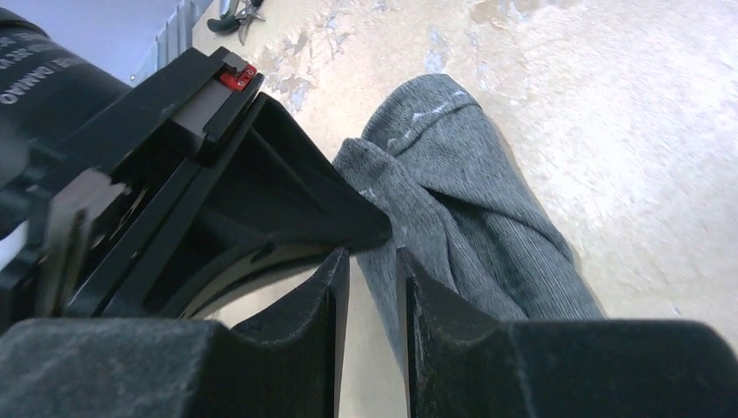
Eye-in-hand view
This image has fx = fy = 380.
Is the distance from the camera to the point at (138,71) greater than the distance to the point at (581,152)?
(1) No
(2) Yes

2

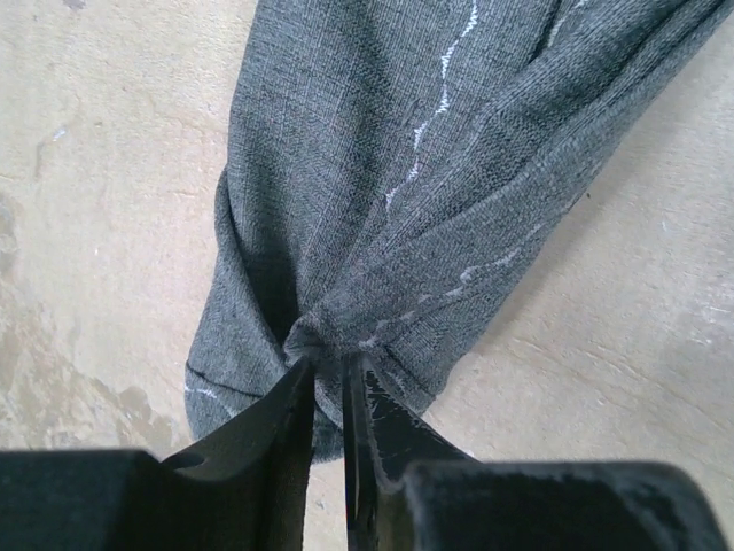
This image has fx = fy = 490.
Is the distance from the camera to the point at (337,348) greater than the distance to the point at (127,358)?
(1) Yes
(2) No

2

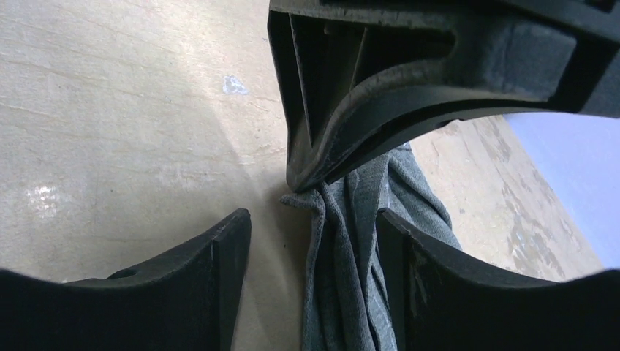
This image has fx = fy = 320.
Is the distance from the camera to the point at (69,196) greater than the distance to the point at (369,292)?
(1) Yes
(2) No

2

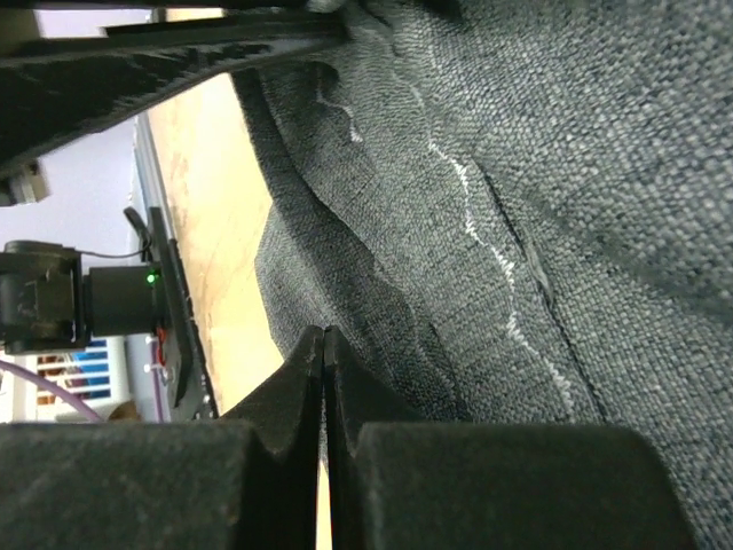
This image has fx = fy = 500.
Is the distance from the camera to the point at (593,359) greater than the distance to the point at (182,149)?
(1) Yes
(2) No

2

